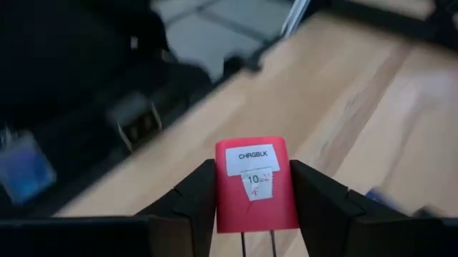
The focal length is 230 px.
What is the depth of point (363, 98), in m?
0.314
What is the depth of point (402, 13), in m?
0.428
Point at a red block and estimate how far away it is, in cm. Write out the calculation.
Location: (255, 204)
Endpoints: (252, 138), (258, 231)
Size in the image = sqrt((258 - 252)**2 + (231 - 138)**2) = 93 px
Physical size ~ 3.6 cm
Distance from the camera = focal length * physical size / size in the image = 230 * 3.6 / 93 = 8.9 cm
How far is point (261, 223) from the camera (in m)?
0.084
